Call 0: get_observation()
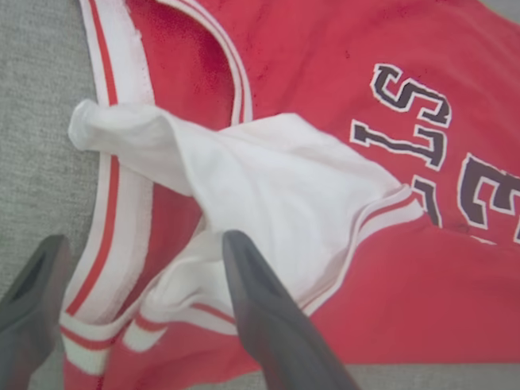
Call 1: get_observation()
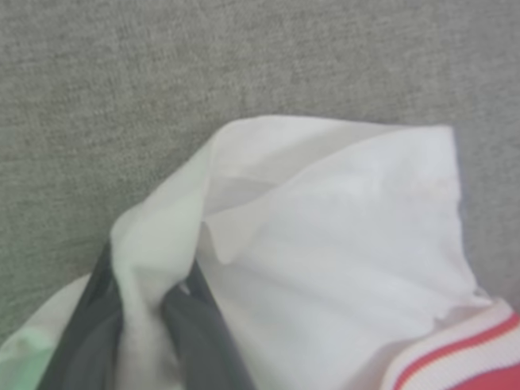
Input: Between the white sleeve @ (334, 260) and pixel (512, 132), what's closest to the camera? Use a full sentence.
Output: Comparing the white sleeve @ (334, 260) and pixel (512, 132), the smaller distance from the camera belongs to the white sleeve @ (334, 260).
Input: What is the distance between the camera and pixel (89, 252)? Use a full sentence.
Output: Measured from the camera, pixel (89, 252) is 86 mm away.
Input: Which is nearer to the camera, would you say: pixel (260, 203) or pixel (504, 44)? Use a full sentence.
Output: Looking at pixel (260, 203) and pixel (504, 44), what sits nearer the lens is pixel (260, 203).
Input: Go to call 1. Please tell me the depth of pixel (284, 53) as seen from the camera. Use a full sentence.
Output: Looking through the camera, pixel (284, 53) is about 106 mm away.
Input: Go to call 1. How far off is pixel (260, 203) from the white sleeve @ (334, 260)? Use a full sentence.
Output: The straight-line distance between the white sleeve @ (334, 260) and pixel (260, 203) is 26 mm.
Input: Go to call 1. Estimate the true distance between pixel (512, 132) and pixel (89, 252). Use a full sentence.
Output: The segment joining pixel (512, 132) and pixel (89, 252) has a length of 130 mm.
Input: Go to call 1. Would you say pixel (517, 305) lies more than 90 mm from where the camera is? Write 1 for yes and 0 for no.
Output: 1
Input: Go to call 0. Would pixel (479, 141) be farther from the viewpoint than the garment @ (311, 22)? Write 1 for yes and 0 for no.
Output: 1
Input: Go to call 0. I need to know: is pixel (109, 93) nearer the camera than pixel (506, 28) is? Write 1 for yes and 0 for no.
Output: 1
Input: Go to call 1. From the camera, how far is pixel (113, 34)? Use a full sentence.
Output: The depth at pixel (113, 34) is 89 mm.
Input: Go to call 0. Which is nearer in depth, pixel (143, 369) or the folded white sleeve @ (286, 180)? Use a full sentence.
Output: Measured from the camera, the closer of pixel (143, 369) and the folded white sleeve @ (286, 180) is pixel (143, 369).
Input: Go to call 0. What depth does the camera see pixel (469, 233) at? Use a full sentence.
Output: The camera is separated from pixel (469, 233) by 250 mm.
